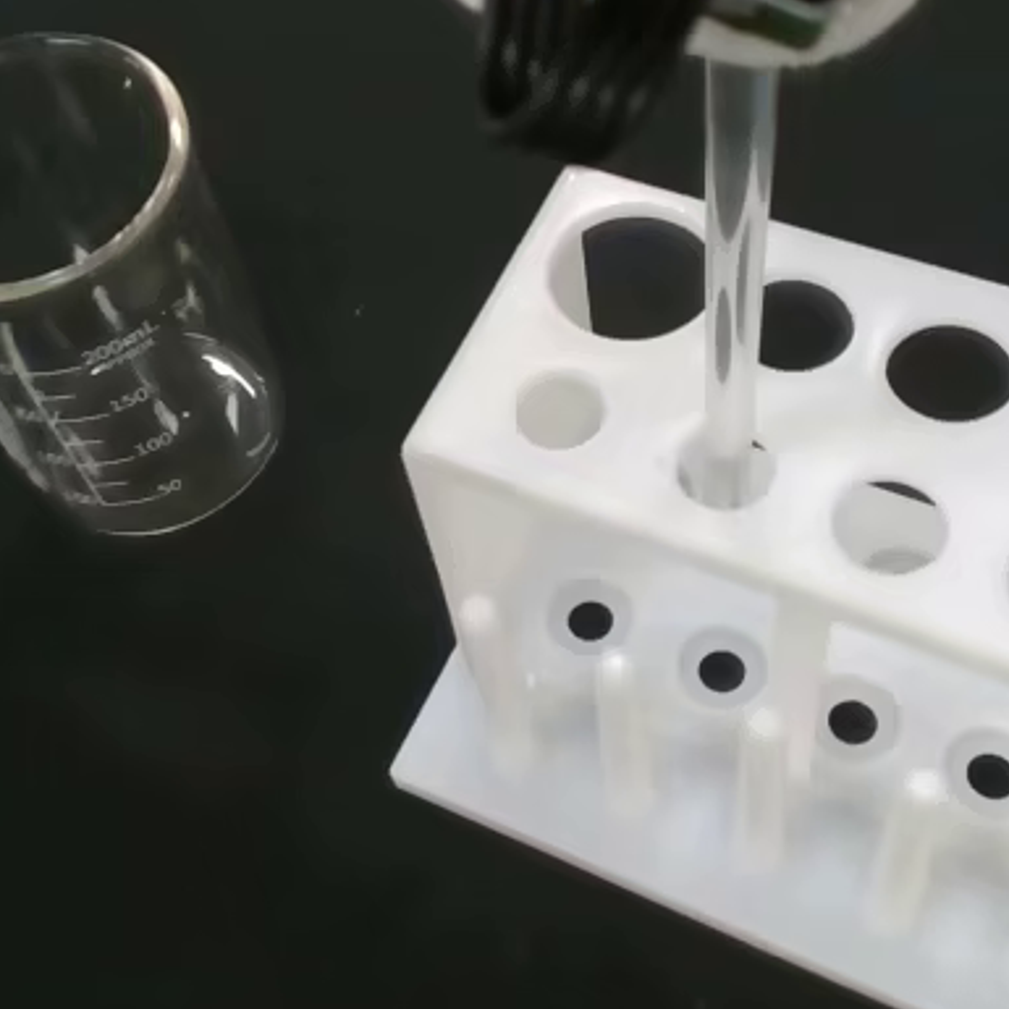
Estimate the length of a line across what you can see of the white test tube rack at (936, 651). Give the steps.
Real size ≈ 13.4 cm
Edge pixels: (814, 970), (1005, 288)
Size in the image = √((1005 − 814)² + (970 − 288)²) = 708 px
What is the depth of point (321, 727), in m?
0.349
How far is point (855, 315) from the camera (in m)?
0.288
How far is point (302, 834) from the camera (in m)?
0.336
